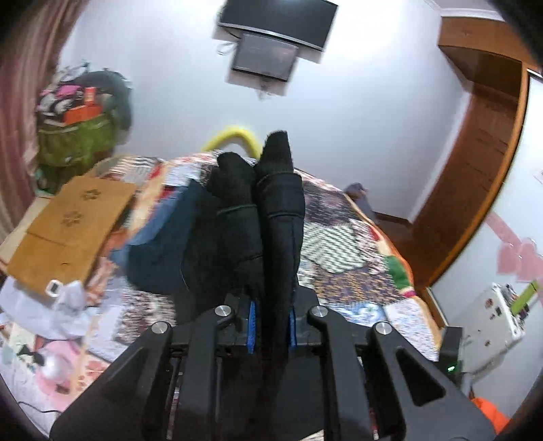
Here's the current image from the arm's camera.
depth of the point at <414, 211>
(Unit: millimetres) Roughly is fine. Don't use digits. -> two thousand one hundred thirty-four millimetres
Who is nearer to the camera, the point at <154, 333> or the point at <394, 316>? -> the point at <154, 333>
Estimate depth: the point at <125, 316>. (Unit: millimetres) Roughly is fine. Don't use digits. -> two hundred eighty-four millimetres
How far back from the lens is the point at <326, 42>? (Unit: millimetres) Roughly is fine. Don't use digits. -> one thousand twenty-seven millimetres
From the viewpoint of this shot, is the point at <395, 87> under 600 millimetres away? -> no
